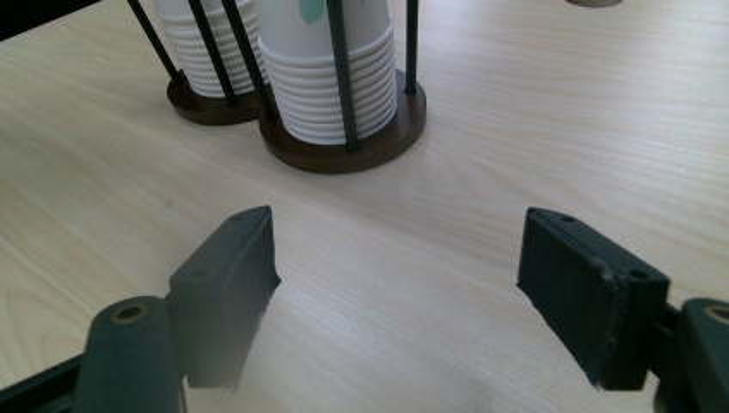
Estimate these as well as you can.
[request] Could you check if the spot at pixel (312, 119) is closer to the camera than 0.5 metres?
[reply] Yes
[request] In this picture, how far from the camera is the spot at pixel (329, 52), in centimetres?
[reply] Its depth is about 17.3 centimetres.
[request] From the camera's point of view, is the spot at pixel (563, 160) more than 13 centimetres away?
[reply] Yes
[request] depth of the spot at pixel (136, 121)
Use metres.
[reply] Maybe 0.275 metres.
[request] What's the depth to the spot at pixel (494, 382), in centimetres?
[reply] It's about 13.4 centimetres away.
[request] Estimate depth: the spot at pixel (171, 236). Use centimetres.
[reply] About 19.6 centimetres from the camera.
